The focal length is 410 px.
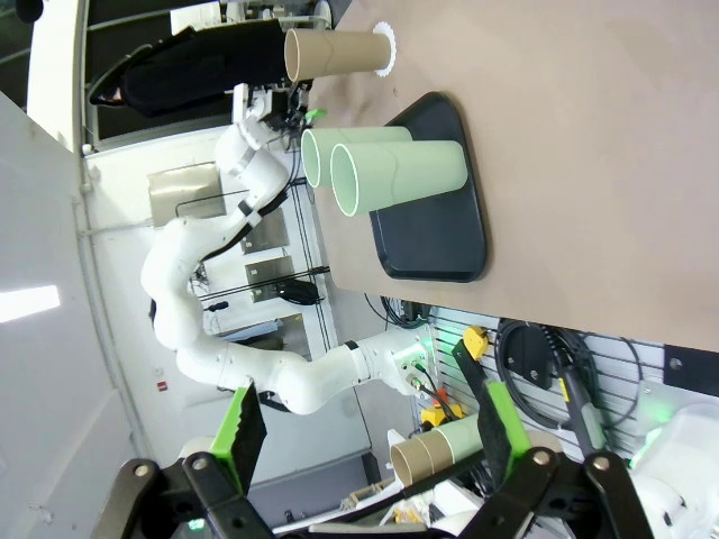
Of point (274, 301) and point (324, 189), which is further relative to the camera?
point (274, 301)

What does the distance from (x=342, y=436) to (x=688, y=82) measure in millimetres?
4921

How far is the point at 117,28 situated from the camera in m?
3.360

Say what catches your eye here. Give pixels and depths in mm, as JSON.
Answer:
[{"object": "cups", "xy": [382, 146], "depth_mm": 455}]

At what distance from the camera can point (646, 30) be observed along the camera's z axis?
22.1 cm

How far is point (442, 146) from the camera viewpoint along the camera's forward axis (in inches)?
19.11

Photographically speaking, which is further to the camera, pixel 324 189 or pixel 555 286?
pixel 324 189

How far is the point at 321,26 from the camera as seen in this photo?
2665 mm

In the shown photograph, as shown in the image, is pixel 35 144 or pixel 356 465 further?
pixel 356 465

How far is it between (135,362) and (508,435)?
14.725 ft

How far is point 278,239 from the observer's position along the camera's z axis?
4322mm

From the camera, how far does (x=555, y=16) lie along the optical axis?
298 millimetres

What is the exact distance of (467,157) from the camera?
19.11 inches

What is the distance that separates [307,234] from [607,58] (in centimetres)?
424.7

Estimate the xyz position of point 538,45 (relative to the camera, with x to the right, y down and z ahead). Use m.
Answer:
(0.177, -0.234, 0.332)

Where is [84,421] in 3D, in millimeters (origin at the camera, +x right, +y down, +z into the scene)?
(-2191, 1117, 2581)

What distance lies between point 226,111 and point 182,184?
0.993 metres

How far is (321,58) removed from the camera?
0.544 metres
